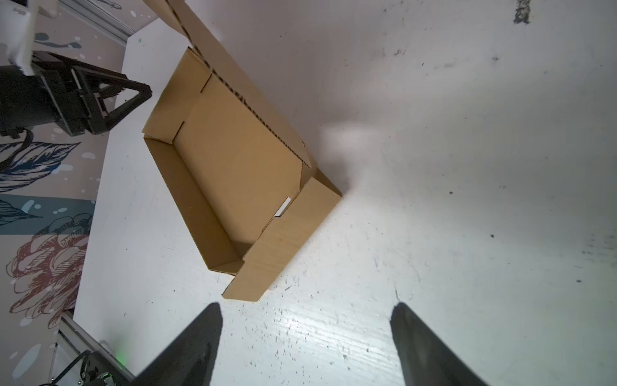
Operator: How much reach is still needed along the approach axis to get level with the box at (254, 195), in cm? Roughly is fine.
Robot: 20 cm.
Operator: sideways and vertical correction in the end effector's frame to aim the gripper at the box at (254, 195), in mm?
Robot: 75 mm to the left and 51 mm down.
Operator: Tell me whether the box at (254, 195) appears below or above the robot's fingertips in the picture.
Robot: Above.
